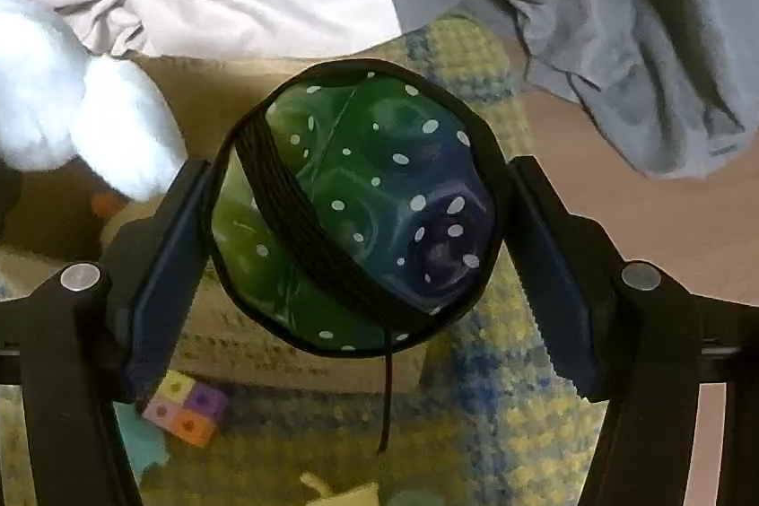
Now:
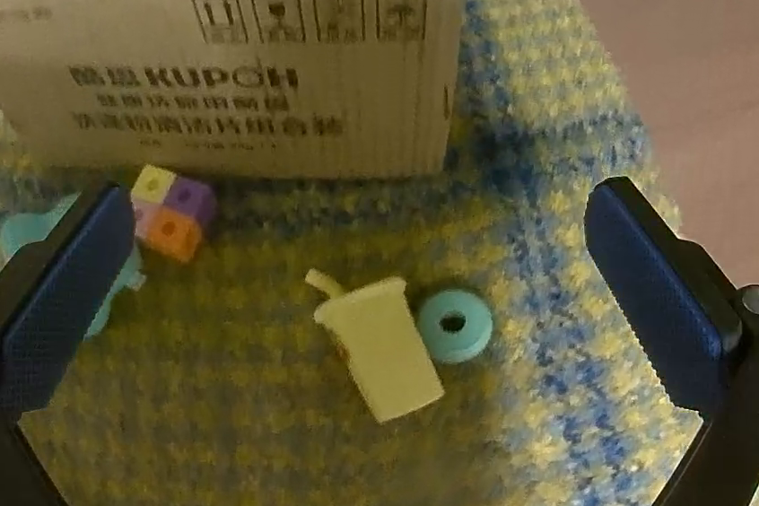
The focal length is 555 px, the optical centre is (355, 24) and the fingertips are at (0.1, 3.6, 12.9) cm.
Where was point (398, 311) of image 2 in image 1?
out of view
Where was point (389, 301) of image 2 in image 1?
[365, 500]
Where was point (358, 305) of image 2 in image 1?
[341, 503]
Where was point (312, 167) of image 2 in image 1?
[307, 383]
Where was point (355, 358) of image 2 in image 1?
out of view
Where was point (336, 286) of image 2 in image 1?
[325, 486]
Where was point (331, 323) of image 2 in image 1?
out of view
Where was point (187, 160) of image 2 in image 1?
[204, 370]
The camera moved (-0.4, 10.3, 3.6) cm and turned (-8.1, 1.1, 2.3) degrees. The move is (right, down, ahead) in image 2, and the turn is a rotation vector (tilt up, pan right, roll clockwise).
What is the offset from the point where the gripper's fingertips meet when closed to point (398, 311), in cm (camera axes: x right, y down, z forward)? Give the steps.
Match in image 1: out of view, so can't triangulate
Depth ≈ 20.1 cm
Right of the camera ≈ 1.7 cm
Down from the camera ≈ 11.5 cm
From the fingertips = (right, down, depth) − fingertips = (1.7, 11.5, 20.1) − (0.1, 3.6, 12.9) = (1.6, 7.9, 7.2) cm
If I closed now, would that point be between the fingertips? no
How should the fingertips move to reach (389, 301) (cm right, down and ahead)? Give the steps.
Match in image 1: (365, 500)
Lens distortion: too large to triangulate
Depth ≈ 20.2 cm
Right of the camera ≈ 1.4 cm
Down from the camera ≈ 11.1 cm
From the fingertips = (right, down, depth) − fingertips = (1.4, 11.1, 20.2) − (0.1, 3.6, 12.9) = (1.3, 7.5, 7.3) cm
If I closed now, would that point be between the fingertips? no
